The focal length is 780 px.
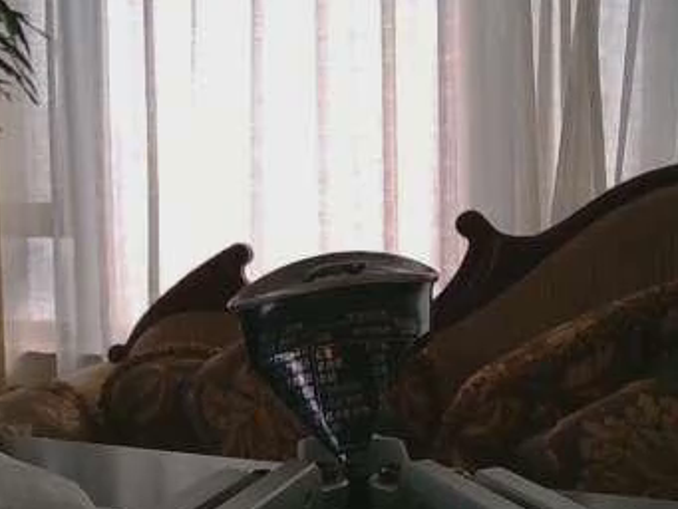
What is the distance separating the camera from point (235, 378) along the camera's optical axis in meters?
1.469

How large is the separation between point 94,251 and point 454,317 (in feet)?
4.611

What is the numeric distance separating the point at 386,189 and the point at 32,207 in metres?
1.257

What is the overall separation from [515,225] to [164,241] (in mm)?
1121

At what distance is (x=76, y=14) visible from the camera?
8.477 ft

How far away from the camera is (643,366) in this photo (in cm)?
134.6

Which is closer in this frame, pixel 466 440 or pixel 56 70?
pixel 466 440

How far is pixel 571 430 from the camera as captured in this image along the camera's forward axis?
1280 mm

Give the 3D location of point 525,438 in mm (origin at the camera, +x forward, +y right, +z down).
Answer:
(1352, 323, 320)

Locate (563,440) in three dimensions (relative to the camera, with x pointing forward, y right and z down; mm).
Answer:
(1270, 365, 303)

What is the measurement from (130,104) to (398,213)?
0.966 m

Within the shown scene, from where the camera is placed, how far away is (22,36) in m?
2.142

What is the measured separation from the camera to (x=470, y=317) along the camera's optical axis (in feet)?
5.574

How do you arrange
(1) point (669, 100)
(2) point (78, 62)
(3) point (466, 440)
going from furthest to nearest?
(2) point (78, 62), (1) point (669, 100), (3) point (466, 440)

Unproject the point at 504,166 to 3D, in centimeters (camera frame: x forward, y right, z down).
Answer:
(226.5, 47.3, -25.4)

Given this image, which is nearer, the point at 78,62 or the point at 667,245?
the point at 667,245

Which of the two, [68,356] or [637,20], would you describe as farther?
[68,356]

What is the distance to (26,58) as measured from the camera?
86.06 inches

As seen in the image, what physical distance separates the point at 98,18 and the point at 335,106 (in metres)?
0.875

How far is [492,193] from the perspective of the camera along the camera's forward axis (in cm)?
227.4

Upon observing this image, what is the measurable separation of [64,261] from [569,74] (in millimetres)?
1717

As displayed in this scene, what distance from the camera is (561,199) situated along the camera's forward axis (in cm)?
220.2

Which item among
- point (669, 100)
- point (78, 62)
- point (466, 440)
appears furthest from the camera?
point (78, 62)
